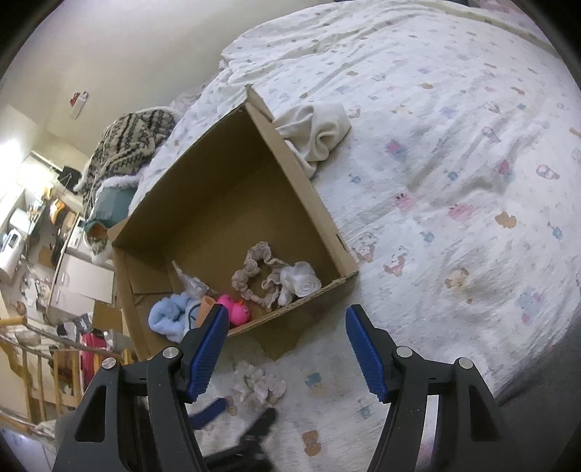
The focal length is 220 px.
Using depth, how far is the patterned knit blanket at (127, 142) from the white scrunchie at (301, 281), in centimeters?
about 95.3 centimeters
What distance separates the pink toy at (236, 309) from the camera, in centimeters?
about 25.2 centimeters
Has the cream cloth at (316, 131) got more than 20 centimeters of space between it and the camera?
yes
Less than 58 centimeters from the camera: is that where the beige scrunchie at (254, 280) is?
yes
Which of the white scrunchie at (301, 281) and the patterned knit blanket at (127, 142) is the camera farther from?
the patterned knit blanket
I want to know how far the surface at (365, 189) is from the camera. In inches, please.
about 9.5 inches
